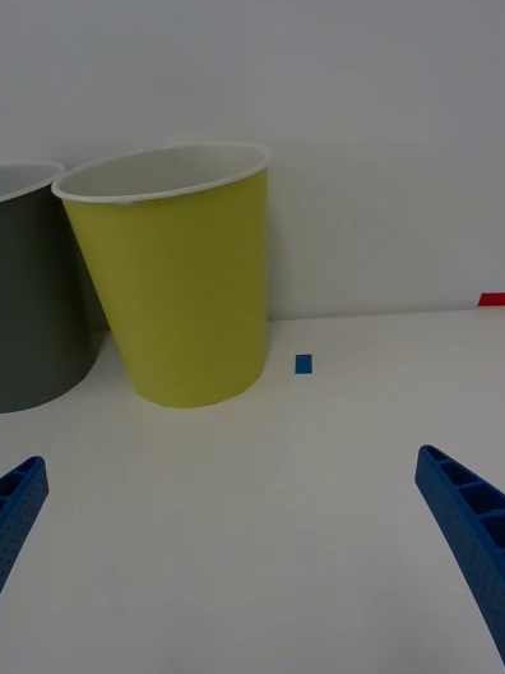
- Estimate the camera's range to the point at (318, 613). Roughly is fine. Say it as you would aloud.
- Thirty-three centimetres
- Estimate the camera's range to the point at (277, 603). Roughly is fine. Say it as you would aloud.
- Thirty-four centimetres
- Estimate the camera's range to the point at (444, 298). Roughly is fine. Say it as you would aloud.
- Sixty-five centimetres
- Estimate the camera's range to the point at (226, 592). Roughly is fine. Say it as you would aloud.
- Thirty-five centimetres
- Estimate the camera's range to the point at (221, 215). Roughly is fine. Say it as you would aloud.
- Forty-one centimetres
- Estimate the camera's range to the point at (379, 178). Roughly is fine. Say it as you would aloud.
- Fifty-seven centimetres
